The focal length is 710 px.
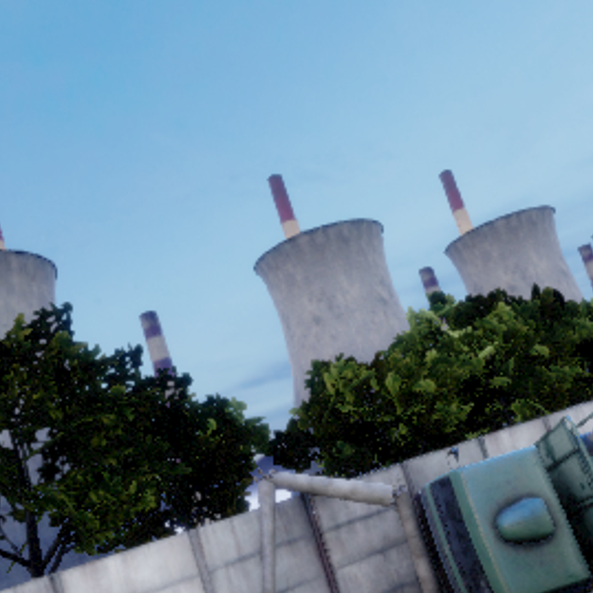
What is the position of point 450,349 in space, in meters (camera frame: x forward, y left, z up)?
(24.11, -5.26, -2.00)

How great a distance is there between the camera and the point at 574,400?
1051 inches

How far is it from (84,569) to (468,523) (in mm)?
7714

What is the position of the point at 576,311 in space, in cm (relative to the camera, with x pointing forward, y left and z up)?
(2912, -1144, -87)

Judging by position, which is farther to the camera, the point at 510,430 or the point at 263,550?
the point at 510,430

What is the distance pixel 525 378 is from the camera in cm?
2319

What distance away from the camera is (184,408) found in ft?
65.0

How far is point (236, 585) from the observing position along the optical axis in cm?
1467

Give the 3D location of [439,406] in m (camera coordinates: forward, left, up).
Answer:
(20.52, -4.19, -3.39)

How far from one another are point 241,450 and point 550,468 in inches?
436

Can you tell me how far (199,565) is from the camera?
47.6ft

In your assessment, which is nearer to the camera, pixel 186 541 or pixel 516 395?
pixel 186 541

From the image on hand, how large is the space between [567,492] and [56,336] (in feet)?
40.1

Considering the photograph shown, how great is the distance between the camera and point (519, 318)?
2845 cm

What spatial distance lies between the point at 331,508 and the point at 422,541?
2205mm

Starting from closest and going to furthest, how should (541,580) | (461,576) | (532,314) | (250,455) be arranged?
(541,580) < (461,576) < (250,455) < (532,314)

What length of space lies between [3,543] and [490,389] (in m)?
70.1

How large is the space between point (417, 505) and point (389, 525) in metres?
1.07

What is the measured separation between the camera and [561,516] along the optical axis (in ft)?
44.4

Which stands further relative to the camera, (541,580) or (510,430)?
(510,430)

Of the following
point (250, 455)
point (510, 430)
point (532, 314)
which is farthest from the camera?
point (532, 314)

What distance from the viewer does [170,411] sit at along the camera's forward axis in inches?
709

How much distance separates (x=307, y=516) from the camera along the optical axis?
16.1 m
